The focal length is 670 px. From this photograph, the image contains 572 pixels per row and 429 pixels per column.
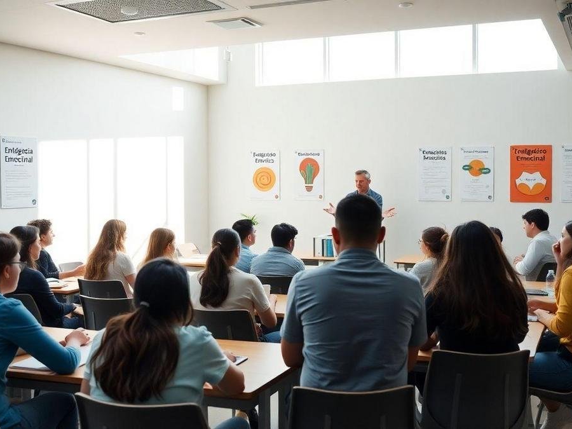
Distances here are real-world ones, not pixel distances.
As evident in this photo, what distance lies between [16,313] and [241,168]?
7.35m

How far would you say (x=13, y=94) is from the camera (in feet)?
22.1

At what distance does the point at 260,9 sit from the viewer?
5340mm

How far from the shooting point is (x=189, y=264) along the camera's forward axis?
715cm

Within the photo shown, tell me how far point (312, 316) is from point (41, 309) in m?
2.44

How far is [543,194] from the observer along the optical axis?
821cm

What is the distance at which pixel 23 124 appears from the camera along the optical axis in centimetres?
687

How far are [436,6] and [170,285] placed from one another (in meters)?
3.99

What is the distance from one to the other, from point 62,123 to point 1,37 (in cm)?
126

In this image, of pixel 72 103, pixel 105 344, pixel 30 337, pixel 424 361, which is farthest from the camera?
pixel 72 103

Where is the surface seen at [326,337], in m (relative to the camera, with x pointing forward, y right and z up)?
(2.29, 0.14, -0.42)

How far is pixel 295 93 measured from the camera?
9.34 m

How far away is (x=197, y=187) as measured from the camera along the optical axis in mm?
9773

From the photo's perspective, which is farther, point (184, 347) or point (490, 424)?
point (490, 424)

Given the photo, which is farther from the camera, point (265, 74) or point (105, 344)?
point (265, 74)

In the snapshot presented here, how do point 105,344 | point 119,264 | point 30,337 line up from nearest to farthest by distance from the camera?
point 105,344 < point 30,337 < point 119,264

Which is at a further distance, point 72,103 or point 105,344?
point 72,103

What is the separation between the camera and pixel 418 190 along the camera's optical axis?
877cm

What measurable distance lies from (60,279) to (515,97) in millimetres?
5737

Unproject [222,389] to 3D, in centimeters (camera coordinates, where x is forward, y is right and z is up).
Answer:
(237, -23, -62)

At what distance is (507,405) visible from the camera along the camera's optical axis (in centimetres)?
275

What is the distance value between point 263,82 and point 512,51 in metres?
3.43

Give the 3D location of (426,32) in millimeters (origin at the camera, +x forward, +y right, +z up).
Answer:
(8782, 1851, 2389)
